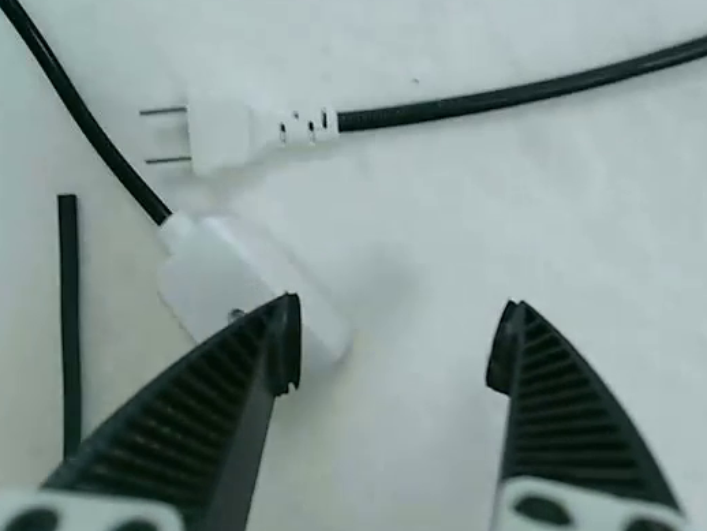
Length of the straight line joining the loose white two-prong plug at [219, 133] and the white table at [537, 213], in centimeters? Straight line: 8.5 centimeters.
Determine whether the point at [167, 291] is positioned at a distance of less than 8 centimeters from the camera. No
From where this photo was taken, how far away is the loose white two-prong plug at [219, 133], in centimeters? The loose white two-prong plug at [219, 133] sits about 16.5 centimeters away.
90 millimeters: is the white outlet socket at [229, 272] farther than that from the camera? Yes
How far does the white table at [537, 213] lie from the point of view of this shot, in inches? I'd estimate 6.1 inches.
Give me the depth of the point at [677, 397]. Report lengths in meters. 0.158 meters, roughly.
